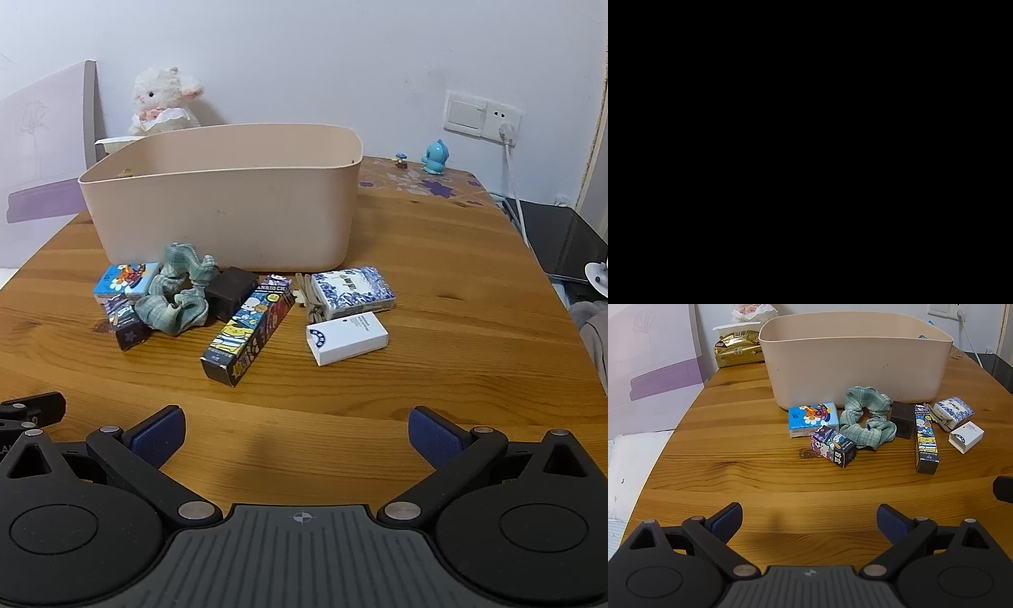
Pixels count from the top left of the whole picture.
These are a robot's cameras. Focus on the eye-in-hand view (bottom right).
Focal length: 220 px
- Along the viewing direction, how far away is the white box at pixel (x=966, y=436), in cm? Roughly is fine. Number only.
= 25
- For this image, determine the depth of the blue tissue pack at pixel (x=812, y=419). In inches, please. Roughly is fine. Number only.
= 11
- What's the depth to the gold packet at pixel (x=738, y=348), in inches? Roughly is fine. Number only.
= 19
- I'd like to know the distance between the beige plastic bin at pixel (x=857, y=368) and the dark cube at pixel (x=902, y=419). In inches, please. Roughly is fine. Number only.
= 3
